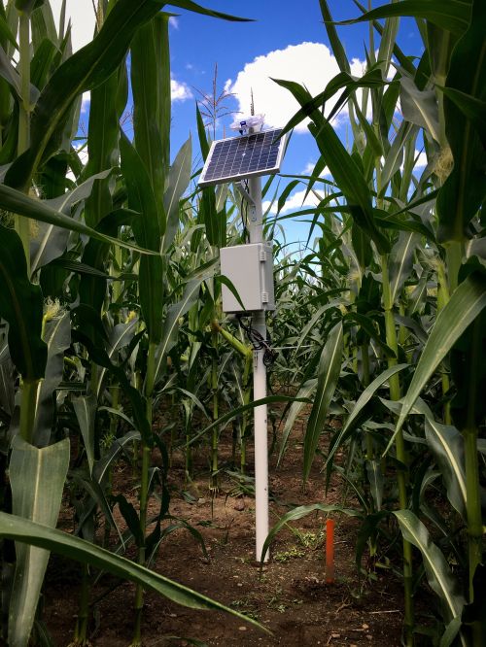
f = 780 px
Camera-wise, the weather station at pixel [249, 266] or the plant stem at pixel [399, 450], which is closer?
the plant stem
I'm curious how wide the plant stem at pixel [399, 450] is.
approximately 3 cm
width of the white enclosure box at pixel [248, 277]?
approximately 19 cm
